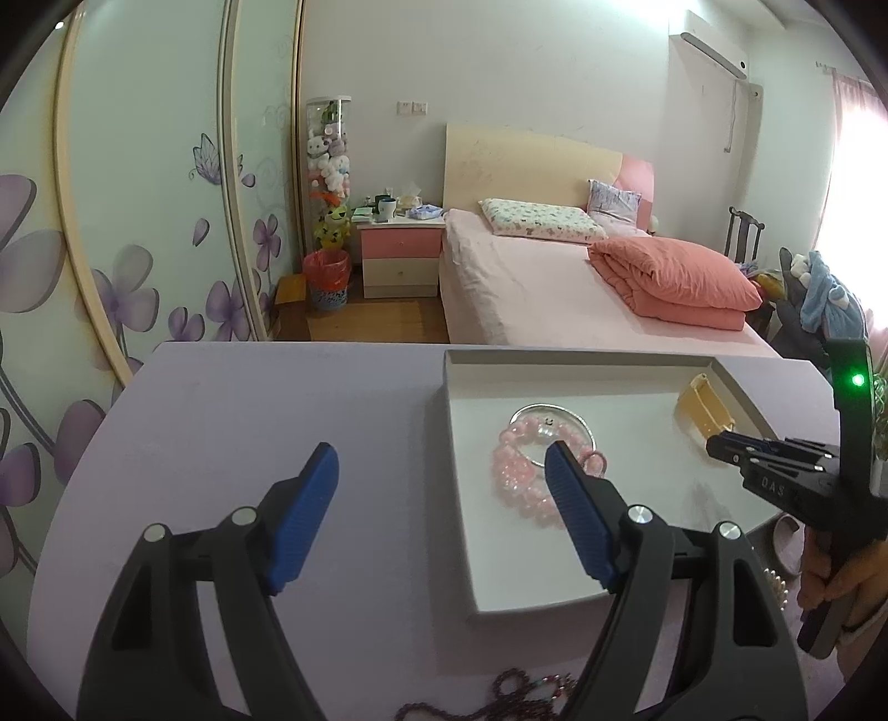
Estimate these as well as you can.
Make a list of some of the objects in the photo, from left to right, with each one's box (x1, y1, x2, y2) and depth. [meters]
1. red trash can: [302, 249, 351, 311], 1.643 m
2. pink nightstand: [356, 217, 446, 298], 1.785 m
3. pink bed: [441, 210, 777, 357], 1.140 m
4. white rectangular tray: [445, 349, 776, 613], 0.237 m
5. floral pillow: [480, 199, 607, 243], 1.591 m
6. pink bead bracelet: [492, 404, 607, 527], 0.213 m
7. floral pillow: [587, 180, 642, 226], 1.796 m
8. pink folded quilt: [588, 236, 761, 331], 0.976 m

